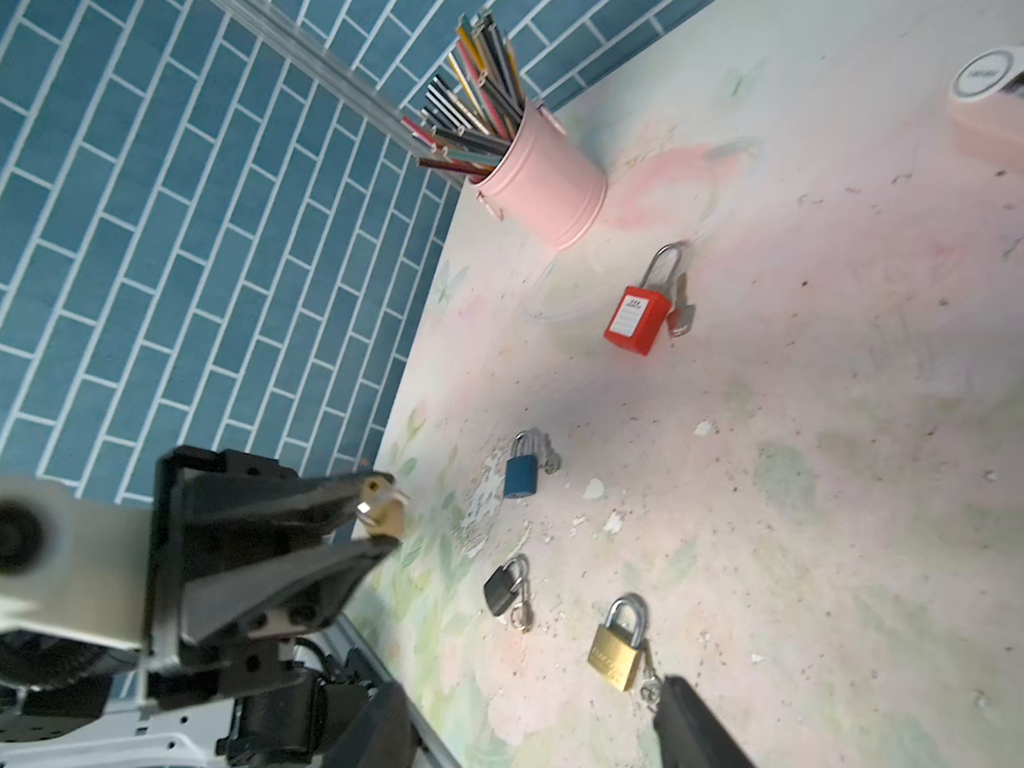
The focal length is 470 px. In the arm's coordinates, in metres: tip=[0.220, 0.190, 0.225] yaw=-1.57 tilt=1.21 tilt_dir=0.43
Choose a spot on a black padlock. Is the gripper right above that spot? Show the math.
Black padlock: pixel (500, 586)
Where the gripper would land: (860, 718)
Error right in the image ≈ -0.249 m
Error up in the image ≈ 0.103 m
Image right, in the arm's axes = (cos(yaw), sin(yaw)) = (cos(-1.57), sin(-1.57)) = (0.001, -1.000)
Image up, in the arm's axes = (-sin(yaw), cos(yaw)) = (1.000, 0.001)
Move = error right × image right + error up × image up = -0.249 × (0.001, -1.000) + 0.103 × (1.000, 0.001) = (0.103, 0.249) m
New position = tip + move = (0.220, 0.190) + (0.103, 0.249) = (0.323, 0.439) m
Length of the move = √(0.103² + 0.249²) = 0.269 m
Lined up (within 0.02 m)? 0.269 ≥ 0.02, so no
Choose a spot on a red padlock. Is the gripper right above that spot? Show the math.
Red padlock: pixel (637, 321)
Where the gripper would land: (860, 718)
Error right in the image ≈ -0.062 m
Error up in the image ≈ 0.260 m
Image right, in the arm's axes = (cos(yaw), sin(yaw)) = (cos(-1.57), sin(-1.57)) = (0.001, -1.000)
Image up, in the arm's axes = (-sin(yaw), cos(yaw)) = (1.000, 0.001)
Move = error right × image right + error up × image up = -0.062 × (0.001, -1.000) + 0.260 × (1.000, 0.001) = (0.260, 0.062) m
New position = tip + move = (0.220, 0.190) + (0.260, 0.062) = (0.480, 0.252) m
Length of the move = √(0.260² + 0.062²) = 0.267 m
Lined up (within 0.02 m)? 0.267 ≥ 0.02, so no
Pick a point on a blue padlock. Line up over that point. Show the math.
Blue padlock: pixel (521, 475)
Where the gripper would land: (860, 718)
Error right in the image ≈ -0.214 m
Error up in the image ≈ 0.192 m
Image right, in the arm's axes = (cos(yaw), sin(yaw)) = (cos(-1.57), sin(-1.57)) = (0.001, -1.000)
Image up, in the arm's axes = (-sin(yaw), cos(yaw)) = (1.000, 0.001)
Move = error right × image right + error up × image up = -0.214 × (0.001, -1.000) + 0.192 × (1.000, 0.001) = (0.192, 0.214) m
New position = tip + move = (0.220, 0.190) + (0.192, 0.214) = (0.412, 0.404) m
Length of the move = √(0.192² + 0.214²) = 0.288 m
Lined up before the move (within 0.02 m)? 0.288 ≥ 0.02, so no
